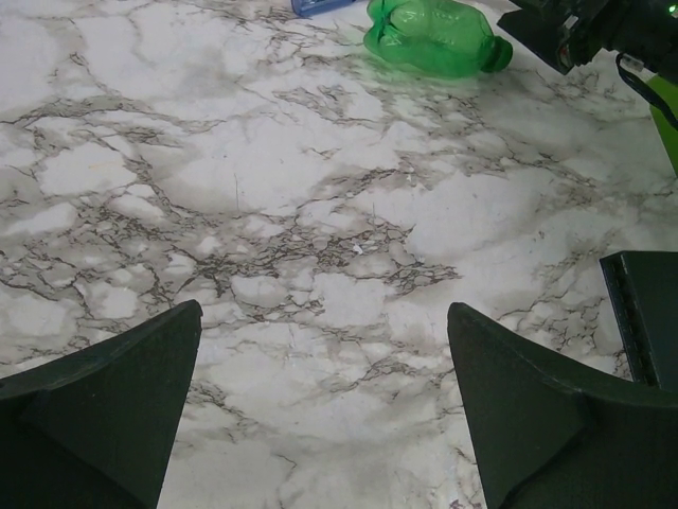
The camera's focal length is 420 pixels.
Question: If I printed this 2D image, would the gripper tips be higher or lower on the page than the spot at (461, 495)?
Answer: higher

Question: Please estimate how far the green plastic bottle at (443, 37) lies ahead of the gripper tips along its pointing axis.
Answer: 29.7 centimeters

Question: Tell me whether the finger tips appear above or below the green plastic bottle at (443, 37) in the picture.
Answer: below

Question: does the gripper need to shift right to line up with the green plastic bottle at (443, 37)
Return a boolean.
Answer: true

